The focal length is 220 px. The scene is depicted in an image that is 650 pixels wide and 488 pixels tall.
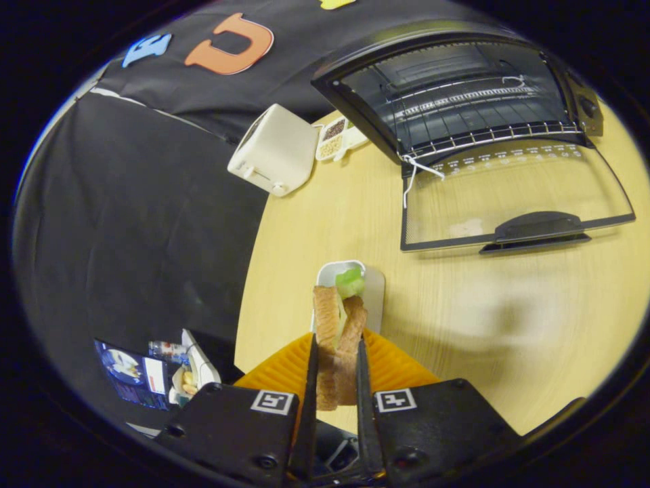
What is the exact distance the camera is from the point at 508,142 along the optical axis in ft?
0.604

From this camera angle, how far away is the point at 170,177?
0.679m

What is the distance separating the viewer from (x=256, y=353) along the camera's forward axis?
14.23 inches

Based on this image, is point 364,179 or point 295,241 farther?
point 295,241

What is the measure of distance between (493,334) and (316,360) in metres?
0.164

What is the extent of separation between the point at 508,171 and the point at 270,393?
312 mm

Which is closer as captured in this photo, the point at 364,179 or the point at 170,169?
the point at 364,179

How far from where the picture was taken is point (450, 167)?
0.243 metres

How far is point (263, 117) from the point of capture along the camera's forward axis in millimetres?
402

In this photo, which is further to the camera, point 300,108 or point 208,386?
point 300,108

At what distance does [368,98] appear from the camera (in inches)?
7.58

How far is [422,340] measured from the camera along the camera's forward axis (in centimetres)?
18.9

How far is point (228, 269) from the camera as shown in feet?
2.814

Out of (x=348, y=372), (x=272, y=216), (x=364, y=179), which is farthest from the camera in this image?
(x=272, y=216)

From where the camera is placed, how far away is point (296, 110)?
2.119ft

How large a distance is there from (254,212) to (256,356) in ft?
2.377

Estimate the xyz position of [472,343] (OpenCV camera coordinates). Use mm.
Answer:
(137, 106, 152)

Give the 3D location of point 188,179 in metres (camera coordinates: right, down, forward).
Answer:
(-0.549, -0.301, 0.731)

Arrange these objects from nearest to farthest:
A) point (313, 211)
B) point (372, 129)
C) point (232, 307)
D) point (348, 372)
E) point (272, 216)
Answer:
point (348, 372) → point (372, 129) → point (313, 211) → point (272, 216) → point (232, 307)

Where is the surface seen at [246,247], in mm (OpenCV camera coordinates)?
(-338, 16, 909)

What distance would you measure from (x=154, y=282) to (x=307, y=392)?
87.5cm

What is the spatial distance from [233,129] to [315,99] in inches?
14.82

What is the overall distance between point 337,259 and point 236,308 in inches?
29.10
